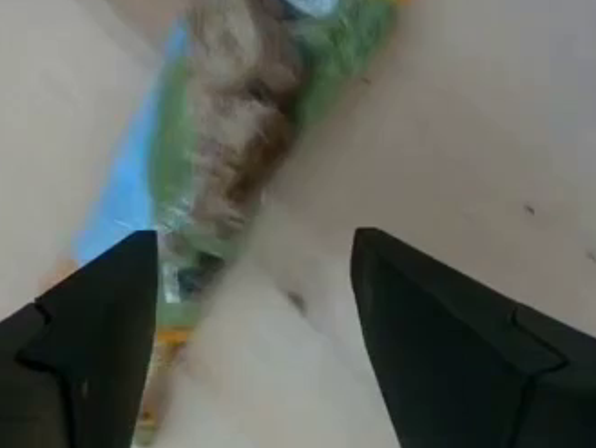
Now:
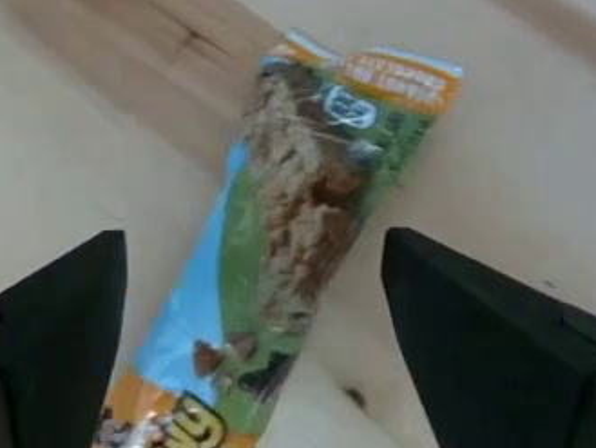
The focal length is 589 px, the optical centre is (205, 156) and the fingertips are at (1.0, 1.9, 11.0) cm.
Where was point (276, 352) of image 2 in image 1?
[204, 253]
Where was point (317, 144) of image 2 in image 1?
[259, 31]
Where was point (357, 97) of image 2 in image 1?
out of view
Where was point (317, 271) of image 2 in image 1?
[250, 175]
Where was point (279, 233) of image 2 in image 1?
[210, 128]
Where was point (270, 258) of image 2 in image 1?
[201, 155]
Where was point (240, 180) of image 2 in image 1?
[176, 65]
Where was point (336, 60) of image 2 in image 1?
out of view
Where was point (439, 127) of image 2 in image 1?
[411, 11]
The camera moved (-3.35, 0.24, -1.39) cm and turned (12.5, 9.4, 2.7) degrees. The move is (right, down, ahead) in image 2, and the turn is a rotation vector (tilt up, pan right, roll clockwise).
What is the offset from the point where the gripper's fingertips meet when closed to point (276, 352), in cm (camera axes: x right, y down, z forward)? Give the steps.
Same point in image 1: (204, 253)
Lens distortion: small
Corrected for the turn = (204, 253) rotated by (-12.5, -9.4, -2.7) degrees = (111, 397)
Shift in x = 111 − 276 = -165 px
Pixels from centre = 111 − 205 = -94 px
Depth = (focal length × move right − pixels from centre × move ahead) / shift = (589 × (-3.35) − (-94) × (-1.39)) / (-165) = (-1973.15 − 130.66) / (-165) = -2103.81 / (-165) = 12.8 cm
Right of the camera = (x − centre x) × depth / focal length = (276 − 205) × 12.8 / 589 = 1.5 cm
Down from the camera = (y − centre y) × depth / focal length = (352 − 156) × 12.8 / 589 = 4.3 cm
Offset = (right, down, depth) − fingertips = (1.5, 4.3, 12.8) − (1.0, 1.9, 11.0) = (0.5, 2.4, 1.8) cm
Between the fingers? no
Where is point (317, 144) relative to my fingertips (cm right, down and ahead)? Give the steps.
Same point in image 1: (259, 31)
Lens distortion: small
Corrected for the turn = (259, 31) rotated by (-12.5, -9.4, -2.7) degrees = (159, 162)
Shift in x = 159 − 317 = -158 px
Pixels from centre = 159 − 205 = -46 px
Depth = (focal length × move right − pixels from centre × move ahead) / shift = (589 × (-3.35) − (-46) × (-1.39)) / (-158) = (-1973.15 − 63.94) / (-158) = -2037.09 / (-158) = 12.9 cm
Right of the camera = (x − centre x) × depth / focal length = (317 − 205) × 12.9 / 589 = 2.5 cm
Down from the camera = (y − centre y) × depth / focal length = (144 − 156) × 12.9 / 589 = -0.3 cm
Offset = (right, down, depth) − fingertips = (2.5, -0.3, 12.9) − (1.0, 1.9, 11.0) = (1.5, -2.2, 1.9) cm
Between the fingers? no
